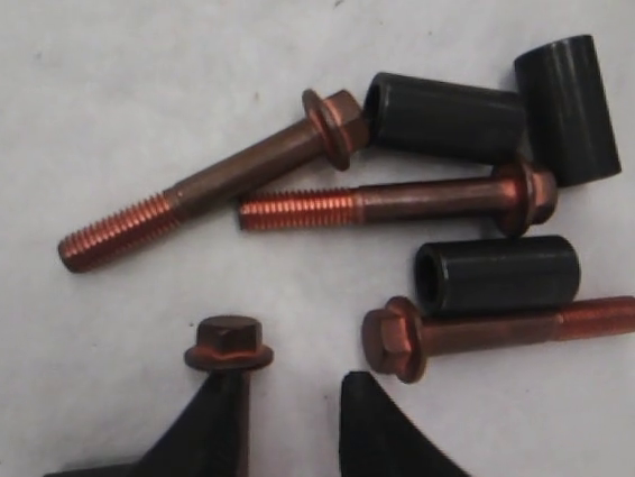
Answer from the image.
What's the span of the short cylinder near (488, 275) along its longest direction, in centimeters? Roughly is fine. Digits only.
4
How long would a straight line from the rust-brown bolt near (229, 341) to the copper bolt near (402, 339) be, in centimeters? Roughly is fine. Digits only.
4
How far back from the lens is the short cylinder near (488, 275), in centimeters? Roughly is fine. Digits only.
13
